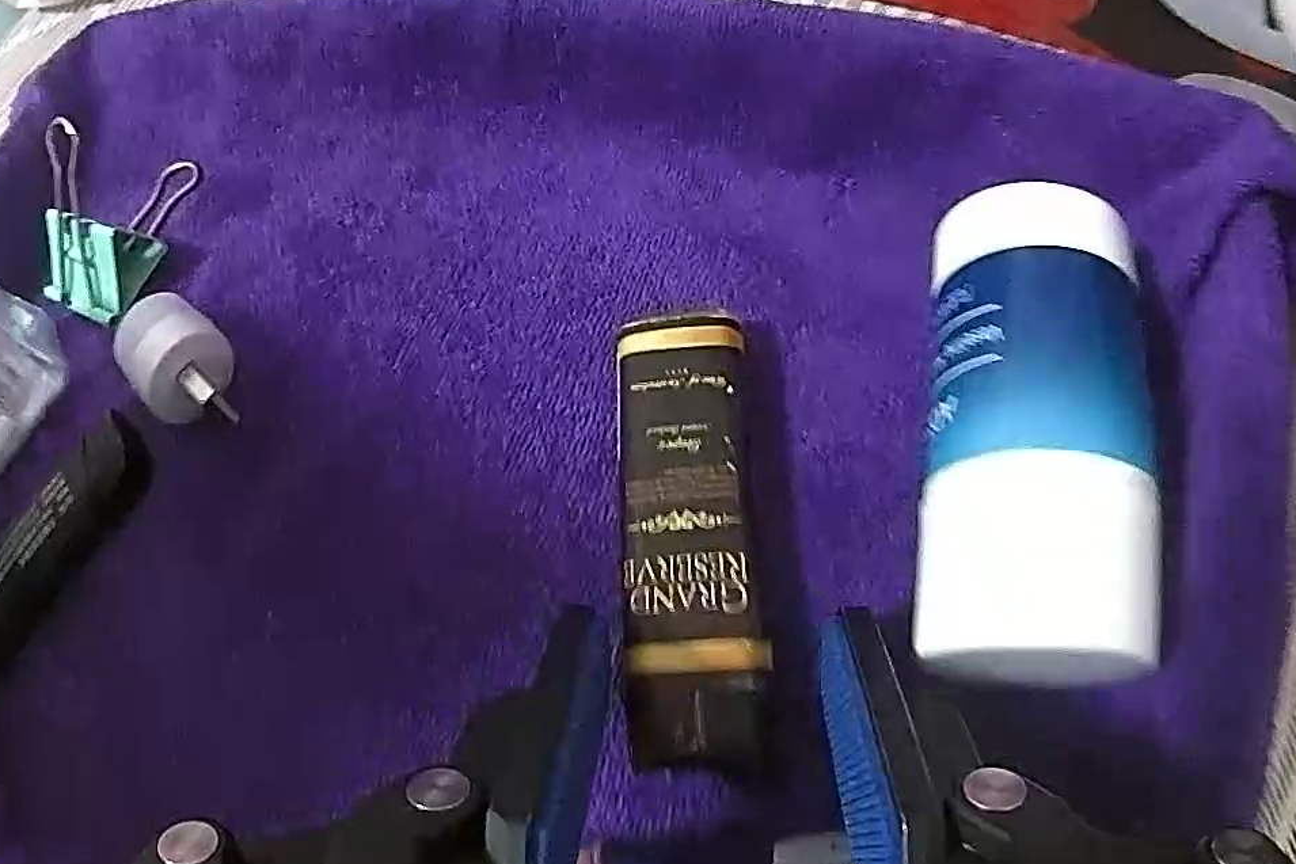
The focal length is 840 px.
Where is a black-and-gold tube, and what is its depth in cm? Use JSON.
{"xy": [690, 541], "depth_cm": 12.9}
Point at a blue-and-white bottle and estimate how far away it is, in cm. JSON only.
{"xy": [1033, 446], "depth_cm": 10.5}
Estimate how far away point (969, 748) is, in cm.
8.3
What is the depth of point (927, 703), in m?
0.091
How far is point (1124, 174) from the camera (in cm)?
14.0
